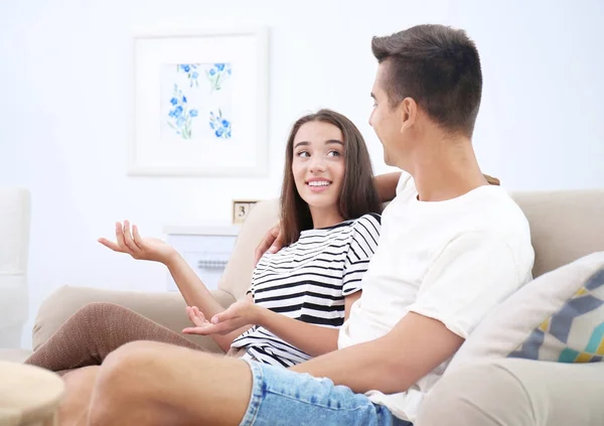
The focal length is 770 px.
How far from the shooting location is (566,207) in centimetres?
167

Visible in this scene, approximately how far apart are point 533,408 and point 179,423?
509 mm

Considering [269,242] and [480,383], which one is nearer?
[480,383]

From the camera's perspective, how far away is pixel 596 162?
3459 millimetres

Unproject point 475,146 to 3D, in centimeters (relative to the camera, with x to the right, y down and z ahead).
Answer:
(80, -31, 356)

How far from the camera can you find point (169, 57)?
12.7 ft

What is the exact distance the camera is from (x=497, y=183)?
1.68 metres

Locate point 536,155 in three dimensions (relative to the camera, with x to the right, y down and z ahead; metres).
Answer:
(1.07, -0.26, 3.53)

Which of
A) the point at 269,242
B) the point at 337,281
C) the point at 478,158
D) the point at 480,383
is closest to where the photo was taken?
the point at 480,383

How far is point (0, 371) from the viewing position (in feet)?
2.18

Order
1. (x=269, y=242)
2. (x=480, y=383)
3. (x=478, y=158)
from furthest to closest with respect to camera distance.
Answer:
(x=478, y=158), (x=269, y=242), (x=480, y=383)

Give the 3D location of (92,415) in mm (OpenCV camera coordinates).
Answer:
(-318, 306, 1169)

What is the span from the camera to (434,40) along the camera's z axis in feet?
4.97

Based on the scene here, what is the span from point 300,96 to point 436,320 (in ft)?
8.57

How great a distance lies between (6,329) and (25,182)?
1297 mm

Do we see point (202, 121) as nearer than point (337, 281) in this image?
No

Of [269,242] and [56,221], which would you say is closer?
[269,242]

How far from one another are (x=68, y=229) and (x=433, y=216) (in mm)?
2944

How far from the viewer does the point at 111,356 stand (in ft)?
3.85

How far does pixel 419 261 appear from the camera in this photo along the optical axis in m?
1.42

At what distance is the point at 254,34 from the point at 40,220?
147 cm

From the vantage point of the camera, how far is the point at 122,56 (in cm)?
394

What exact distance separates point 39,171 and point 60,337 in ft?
7.94
